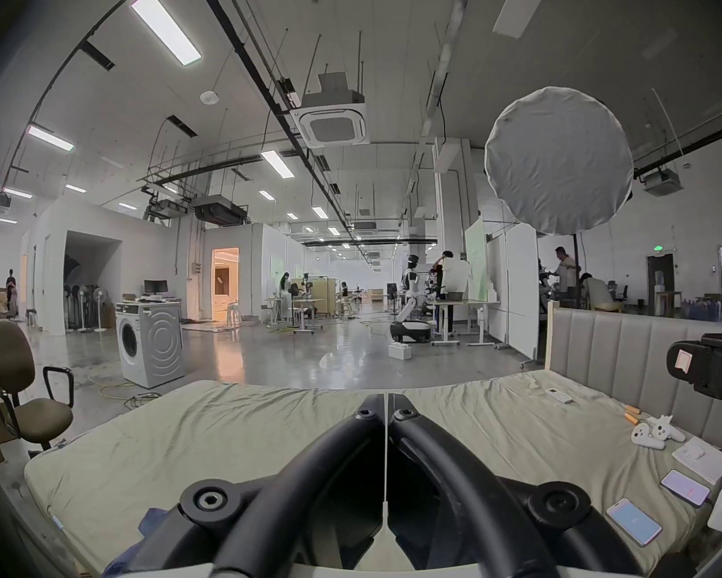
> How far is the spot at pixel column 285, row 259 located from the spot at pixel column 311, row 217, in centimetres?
163.0
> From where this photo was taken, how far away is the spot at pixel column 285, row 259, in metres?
7.972
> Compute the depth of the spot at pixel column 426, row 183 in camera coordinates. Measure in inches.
281.8
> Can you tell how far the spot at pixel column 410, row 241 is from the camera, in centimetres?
767.1
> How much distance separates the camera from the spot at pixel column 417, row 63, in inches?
136.0
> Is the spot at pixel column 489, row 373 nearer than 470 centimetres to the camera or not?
Yes.
